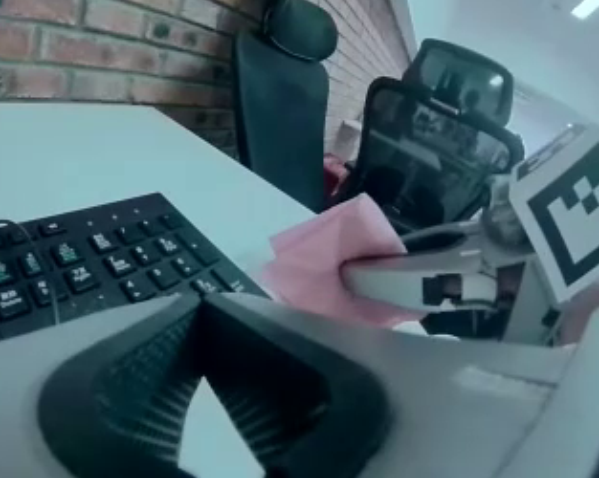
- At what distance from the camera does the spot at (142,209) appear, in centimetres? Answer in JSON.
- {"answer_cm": 19.0}
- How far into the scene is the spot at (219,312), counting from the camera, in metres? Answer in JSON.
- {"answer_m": 0.102}
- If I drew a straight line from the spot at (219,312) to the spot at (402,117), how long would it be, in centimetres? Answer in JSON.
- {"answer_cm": 95.8}
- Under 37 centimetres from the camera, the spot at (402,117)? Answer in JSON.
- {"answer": false}
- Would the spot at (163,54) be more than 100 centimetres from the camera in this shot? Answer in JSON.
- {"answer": false}
